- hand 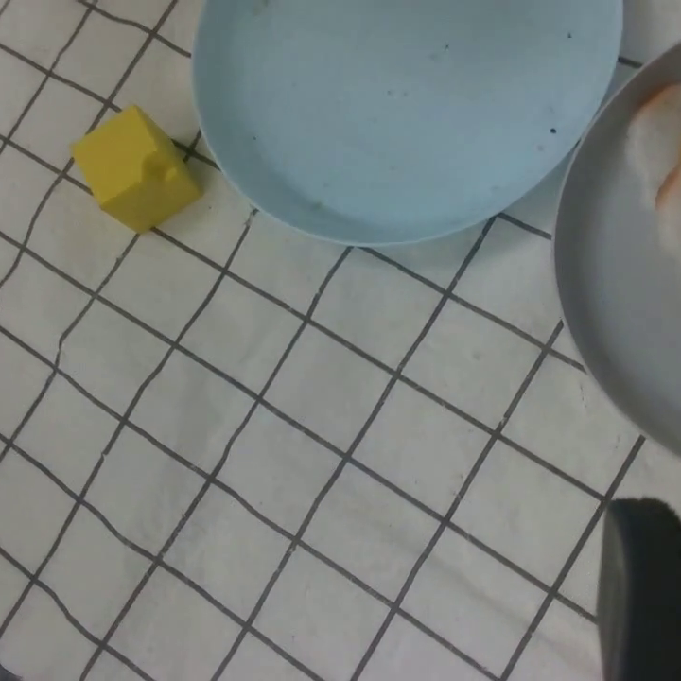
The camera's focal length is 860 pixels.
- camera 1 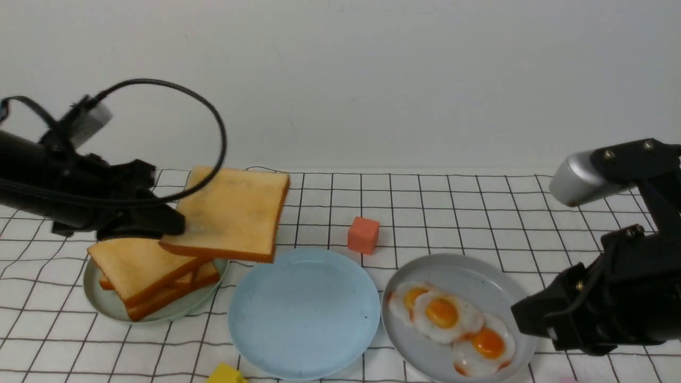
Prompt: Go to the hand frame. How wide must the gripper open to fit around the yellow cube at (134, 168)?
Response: Approx. 42 mm

